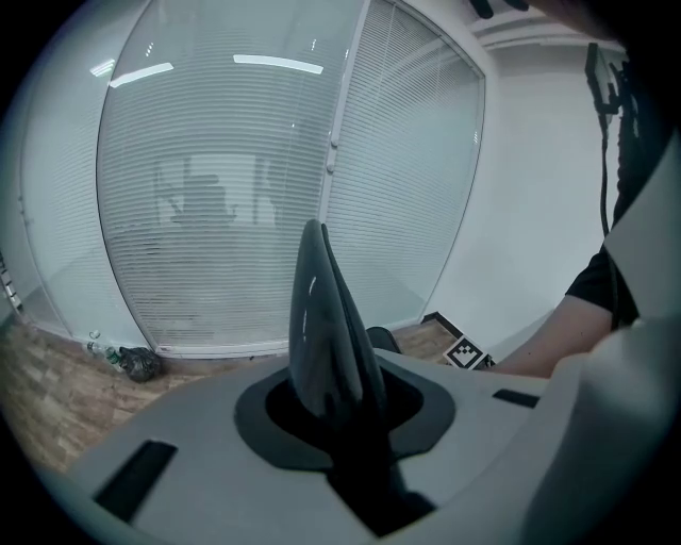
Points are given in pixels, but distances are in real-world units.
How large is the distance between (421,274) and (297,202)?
3.406 feet

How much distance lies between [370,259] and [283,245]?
19.46 inches

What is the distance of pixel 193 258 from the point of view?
1.883 ft

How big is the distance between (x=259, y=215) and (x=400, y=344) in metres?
1.352

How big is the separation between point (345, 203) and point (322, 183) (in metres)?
0.145

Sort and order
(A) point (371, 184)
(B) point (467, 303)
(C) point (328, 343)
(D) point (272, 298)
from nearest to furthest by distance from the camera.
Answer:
(C) point (328, 343), (A) point (371, 184), (D) point (272, 298), (B) point (467, 303)

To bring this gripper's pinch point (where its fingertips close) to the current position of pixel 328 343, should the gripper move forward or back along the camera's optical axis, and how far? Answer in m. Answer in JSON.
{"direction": "back", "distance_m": 0.036}

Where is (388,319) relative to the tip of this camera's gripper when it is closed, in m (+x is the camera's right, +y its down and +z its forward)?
(0.396, 0.354, 1.191)

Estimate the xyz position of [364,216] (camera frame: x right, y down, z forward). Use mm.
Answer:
(119, -284, 795)

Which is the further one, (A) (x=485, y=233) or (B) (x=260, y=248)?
(A) (x=485, y=233)

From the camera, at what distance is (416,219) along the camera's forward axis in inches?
36.60

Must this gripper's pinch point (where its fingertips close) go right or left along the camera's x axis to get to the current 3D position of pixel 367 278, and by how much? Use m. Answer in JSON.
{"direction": "right", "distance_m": 0.157}

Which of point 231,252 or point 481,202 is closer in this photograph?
point 231,252

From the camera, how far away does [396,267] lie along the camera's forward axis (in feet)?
3.434

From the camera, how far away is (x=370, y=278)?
1.001 metres

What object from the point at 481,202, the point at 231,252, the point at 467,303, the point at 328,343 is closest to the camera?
the point at 328,343

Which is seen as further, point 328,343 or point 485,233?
point 485,233

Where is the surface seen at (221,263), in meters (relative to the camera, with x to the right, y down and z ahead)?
(-0.547, -0.039, 0.638)

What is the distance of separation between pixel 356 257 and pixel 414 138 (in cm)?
73.8

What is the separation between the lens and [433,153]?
29.60 inches

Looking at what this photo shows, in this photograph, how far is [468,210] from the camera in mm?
1064

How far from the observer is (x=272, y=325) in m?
0.893

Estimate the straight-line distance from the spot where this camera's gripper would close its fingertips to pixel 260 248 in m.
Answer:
0.701

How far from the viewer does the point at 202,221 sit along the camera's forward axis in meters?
0.534

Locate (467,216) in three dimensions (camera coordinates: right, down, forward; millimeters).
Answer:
(1036, -454, 1081)

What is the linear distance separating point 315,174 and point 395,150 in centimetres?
43.6

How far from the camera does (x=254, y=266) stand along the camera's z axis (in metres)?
0.706
